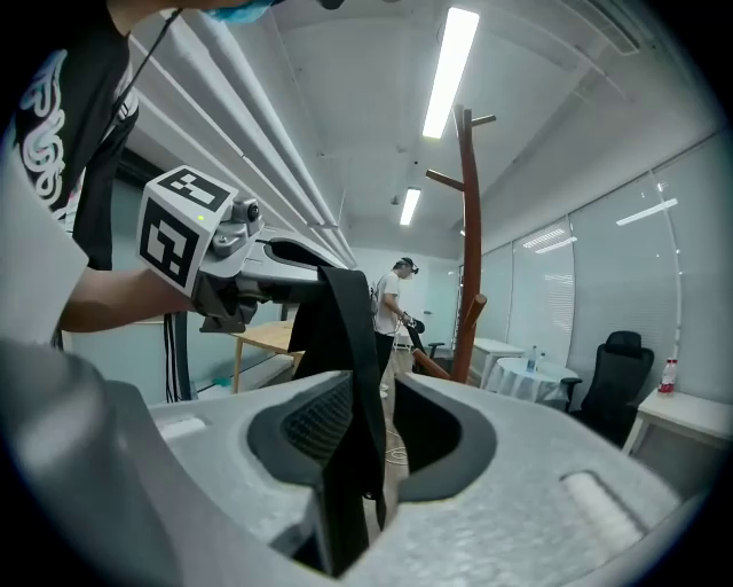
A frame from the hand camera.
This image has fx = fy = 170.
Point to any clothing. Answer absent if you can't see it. (x=345, y=345)
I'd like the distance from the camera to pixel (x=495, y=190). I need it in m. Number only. 2.53
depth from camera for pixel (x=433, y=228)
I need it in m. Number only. 4.29
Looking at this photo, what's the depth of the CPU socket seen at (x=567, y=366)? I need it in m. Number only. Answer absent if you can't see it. absent
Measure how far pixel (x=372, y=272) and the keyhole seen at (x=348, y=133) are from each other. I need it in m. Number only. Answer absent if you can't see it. absent
